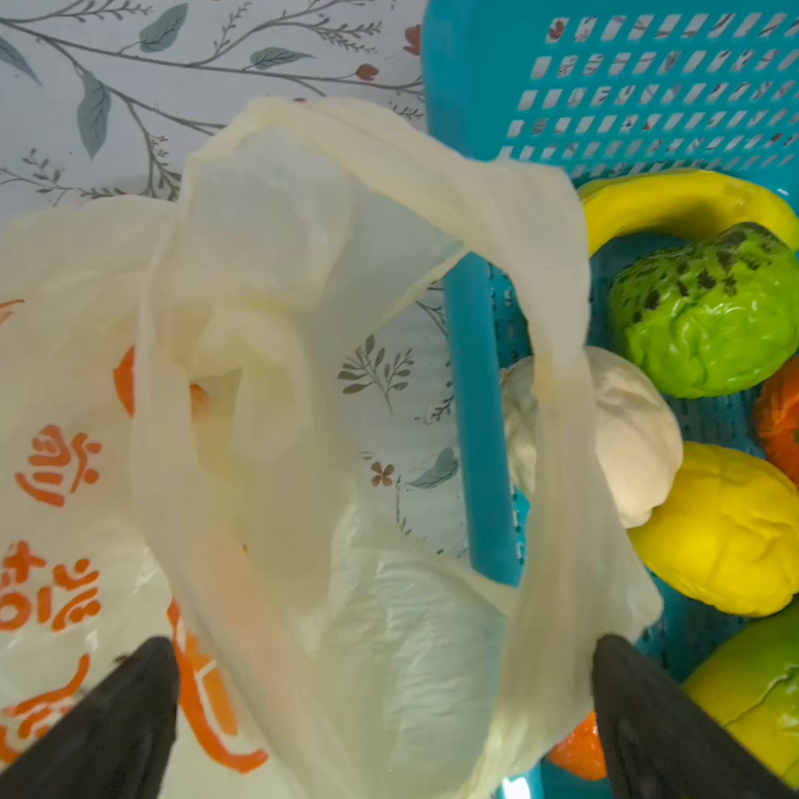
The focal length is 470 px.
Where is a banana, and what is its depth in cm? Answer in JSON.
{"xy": [689, 201], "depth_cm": 22.6}
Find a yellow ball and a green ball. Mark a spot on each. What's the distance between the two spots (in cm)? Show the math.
Yellow ball: at (726, 541), depth ~ 18.7 cm
Green ball: at (707, 301), depth ~ 18.6 cm
Difference in the image plane ~ 9.0 cm
Depth difference = 18.7 - 18.6 = 0.1 cm
Straight-line distance = sqrt(difference in the image plane**2 + depth difference**2) = sqrt(9.0**2 + 0.1**2) = 9.0 cm
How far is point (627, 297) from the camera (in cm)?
21.1
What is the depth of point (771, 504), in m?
0.193
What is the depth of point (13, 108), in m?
0.224
